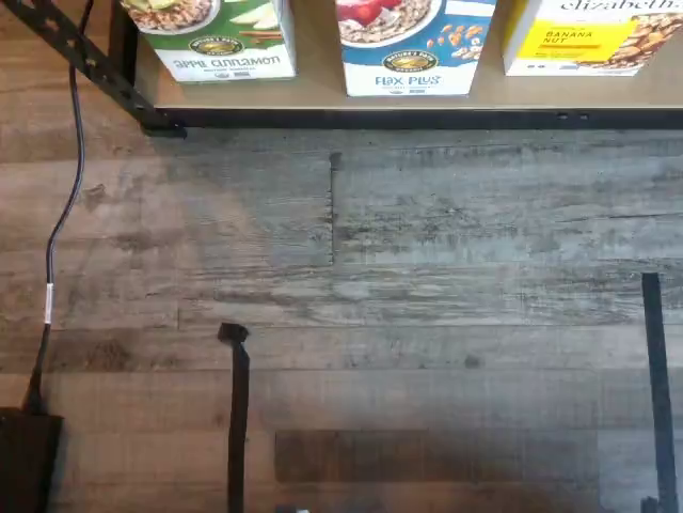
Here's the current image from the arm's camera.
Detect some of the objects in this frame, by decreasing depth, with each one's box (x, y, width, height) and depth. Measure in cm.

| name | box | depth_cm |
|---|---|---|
| black power adapter | [0, 0, 94, 513] | 72.2 |
| black metal shelf | [126, 0, 557, 129] | 67.2 |
| black metal shelf | [0, 0, 683, 137] | 59.4 |
| green cereal box | [122, 0, 174, 82] | 58.3 |
| yellow and white cereal box | [504, 0, 179, 76] | 57.5 |
| blue cereal box | [336, 0, 159, 96] | 56.3 |

